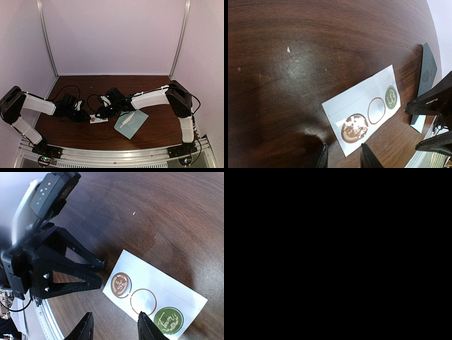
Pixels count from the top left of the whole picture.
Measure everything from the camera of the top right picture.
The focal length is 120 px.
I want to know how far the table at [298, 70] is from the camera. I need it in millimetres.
About 83 mm
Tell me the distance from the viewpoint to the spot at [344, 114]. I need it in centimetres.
About 10.9 cm
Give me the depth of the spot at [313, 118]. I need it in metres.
About 0.091 m
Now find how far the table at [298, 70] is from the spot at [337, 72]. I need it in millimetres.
About 34 mm
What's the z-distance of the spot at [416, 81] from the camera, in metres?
About 0.217 m
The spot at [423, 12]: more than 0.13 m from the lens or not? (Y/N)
Y
